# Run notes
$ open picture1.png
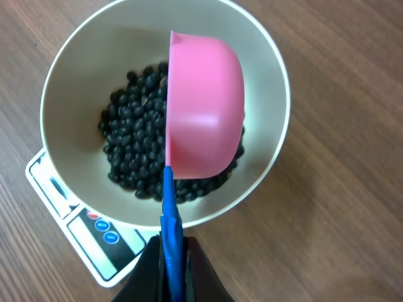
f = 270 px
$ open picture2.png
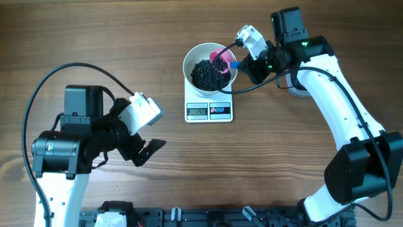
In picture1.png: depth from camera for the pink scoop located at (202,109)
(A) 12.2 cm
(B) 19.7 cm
A

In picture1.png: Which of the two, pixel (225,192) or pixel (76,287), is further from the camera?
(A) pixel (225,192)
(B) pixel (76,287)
B

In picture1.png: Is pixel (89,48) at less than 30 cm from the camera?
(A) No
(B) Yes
B

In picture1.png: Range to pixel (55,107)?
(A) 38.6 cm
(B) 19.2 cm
B

